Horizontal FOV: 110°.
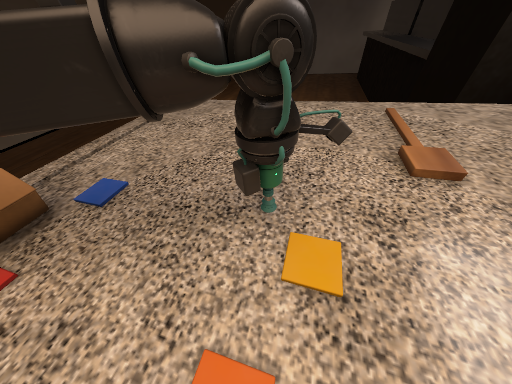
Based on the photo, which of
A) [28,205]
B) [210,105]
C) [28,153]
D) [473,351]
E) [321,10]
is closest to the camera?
[473,351]

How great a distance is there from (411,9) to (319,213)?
417.8cm

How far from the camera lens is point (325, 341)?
0.18m

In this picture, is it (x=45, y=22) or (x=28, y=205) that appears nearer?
(x=45, y=22)

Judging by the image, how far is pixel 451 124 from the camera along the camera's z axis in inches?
19.43

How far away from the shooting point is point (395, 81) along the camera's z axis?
226.3 centimetres

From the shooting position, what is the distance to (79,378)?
0.17m

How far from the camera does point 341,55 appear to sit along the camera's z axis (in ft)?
16.34

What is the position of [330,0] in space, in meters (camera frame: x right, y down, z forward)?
(1.809, -4.651, 4.368)

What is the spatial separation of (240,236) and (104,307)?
181 millimetres

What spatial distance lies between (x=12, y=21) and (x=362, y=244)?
355mm

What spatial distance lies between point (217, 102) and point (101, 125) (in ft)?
12.47

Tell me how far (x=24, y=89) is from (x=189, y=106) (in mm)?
95

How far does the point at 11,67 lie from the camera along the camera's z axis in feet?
0.34

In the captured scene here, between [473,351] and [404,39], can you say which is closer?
[473,351]

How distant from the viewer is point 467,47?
1044mm

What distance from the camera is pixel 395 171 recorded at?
1.186 ft

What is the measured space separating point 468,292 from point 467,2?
6.137ft

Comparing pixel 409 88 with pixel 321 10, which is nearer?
pixel 409 88

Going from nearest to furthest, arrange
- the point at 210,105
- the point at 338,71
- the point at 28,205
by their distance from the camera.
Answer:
the point at 28,205 → the point at 210,105 → the point at 338,71

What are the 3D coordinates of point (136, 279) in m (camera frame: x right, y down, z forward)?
(-0.156, 0.114, 0.235)

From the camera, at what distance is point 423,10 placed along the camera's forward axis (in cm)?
229.4

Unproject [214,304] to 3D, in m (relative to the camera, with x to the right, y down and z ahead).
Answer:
(-0.048, 0.130, 0.207)
